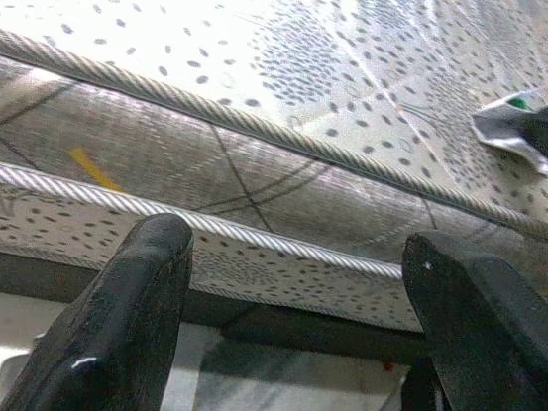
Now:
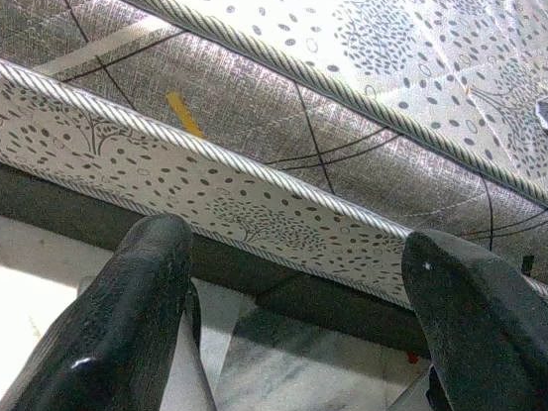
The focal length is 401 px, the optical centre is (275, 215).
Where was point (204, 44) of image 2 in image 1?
[103, 93]
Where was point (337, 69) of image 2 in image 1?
[256, 103]
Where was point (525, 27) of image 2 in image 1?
[450, 34]
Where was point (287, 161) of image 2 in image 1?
[217, 205]
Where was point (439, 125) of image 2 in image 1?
[372, 148]
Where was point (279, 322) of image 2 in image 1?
[249, 350]
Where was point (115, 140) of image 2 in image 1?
[26, 200]
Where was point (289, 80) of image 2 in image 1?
[204, 122]
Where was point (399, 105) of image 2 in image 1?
[327, 133]
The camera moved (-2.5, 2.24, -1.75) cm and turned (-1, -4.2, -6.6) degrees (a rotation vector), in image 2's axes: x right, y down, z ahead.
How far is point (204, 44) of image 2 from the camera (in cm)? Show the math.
In image 1: (103, 93)
Lens distortion: small
Corrected for the turn = (103, 93) rotated by (1, 4.2, 6.6) degrees = (151, 72)
Parallax in x = 151 - 204 = -53 px
Pixels from centre = 151 - 275 = -124 px
Depth = (focal length * move right - pixels from centre * move ahead) / parallax = (401 * (-2.5) - (-124) * (-1.75)) / (-53) = (-1002.5 - 217) / (-53) = -1219.5 / (-53) = 23.0 cm
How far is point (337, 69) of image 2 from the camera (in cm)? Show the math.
In image 1: (256, 103)
Lens distortion: small
Corrected for the turn = (256, 103) rotated by (1, 4.2, 6.6) degrees = (299, 96)
Parallax in x = 299 - 337 = -38 px
Pixels from centre = 299 - 275 = 24 px
Depth = (focal length * move right - pixels from centre * move ahead) / parallax = (401 * (-2.5) - 24 * (-1.75)) / (-38) = (-1002.5 - (-42)) / (-38) = -960.5 / (-38) = 25.3 cm
